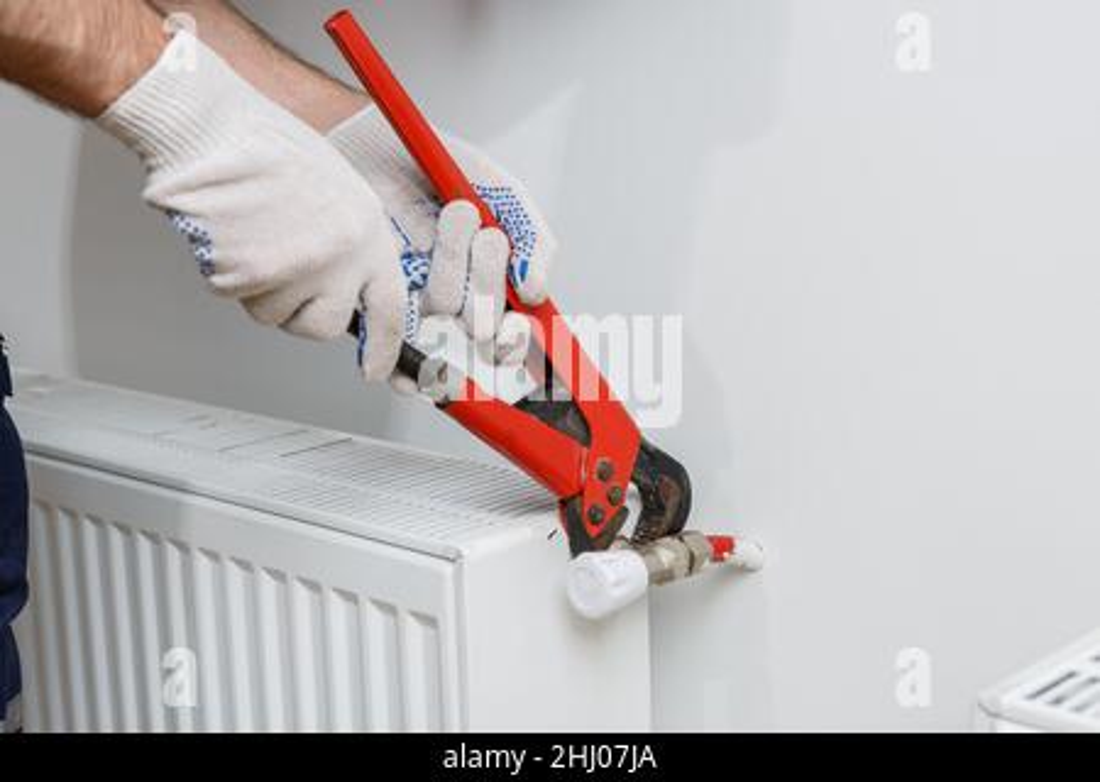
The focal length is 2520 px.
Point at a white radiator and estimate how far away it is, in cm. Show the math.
Position in the image: (297, 580)
Endpoints: (33, 526), (644, 653)
Apparent span = √((644 - 33)² + (653 - 526)²) = 624 px
Physical span ≈ 33.6 cm
Depth = focal length · physical span / apparent span = 2520 · 33.6 / 624 = 135.7 cm
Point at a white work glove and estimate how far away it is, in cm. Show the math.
Position in the image: (265, 204)
Endpoints: (145, 76), (399, 348)
Apparent span = √((399 - 145)² + (348 - 76)²) = 372 px
Physical span ≈ 17.3 cm
Depth = focal length · physical span / apparent span = 2520 · 17.3 / 372 = 117.2 cm
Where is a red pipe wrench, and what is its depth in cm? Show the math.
Position in the image: (541, 421)
Endpoints: (326, 25), (639, 543)
Apparent span = √((639 - 326)² + (543 - 25)²) = 605 px
Physical span ≈ 30.6 cm
Depth = focal length · physical span / apparent span = 2520 · 30.6 / 605 = 127.5 cm
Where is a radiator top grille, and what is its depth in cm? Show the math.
Position in the image: (282, 465)
Endpoints: (13, 406), (556, 524)
Apparent span = √((556 - 13)² + (524 - 406)²) = 556 px
Physical span ≈ 30.8 cm
Depth = focal length · physical span / apparent span = 2520 · 30.8 / 556 = 139.6 cm
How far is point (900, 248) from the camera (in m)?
1.251
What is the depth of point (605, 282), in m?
1.377
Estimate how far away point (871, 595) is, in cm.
130.4
